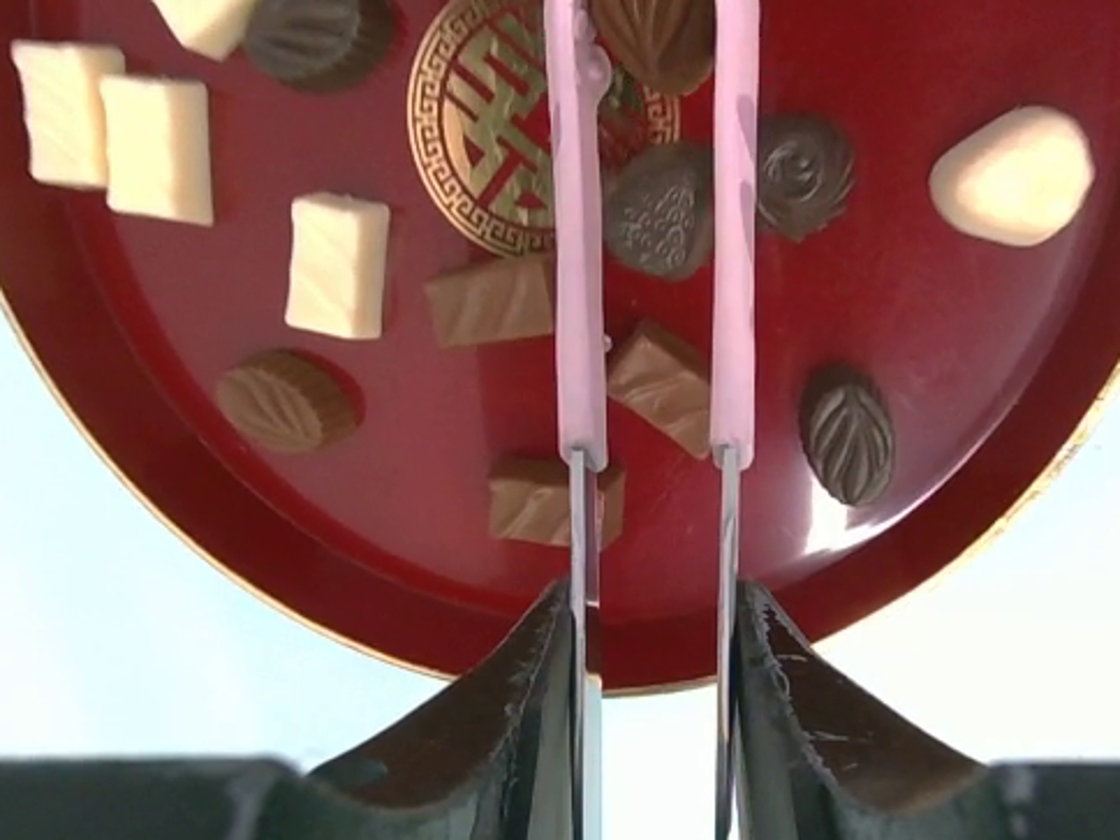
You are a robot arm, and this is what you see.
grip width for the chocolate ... 2 cm.
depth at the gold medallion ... 23 cm.
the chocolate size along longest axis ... 4 cm.
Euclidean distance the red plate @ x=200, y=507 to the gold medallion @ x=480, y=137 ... 13 cm.
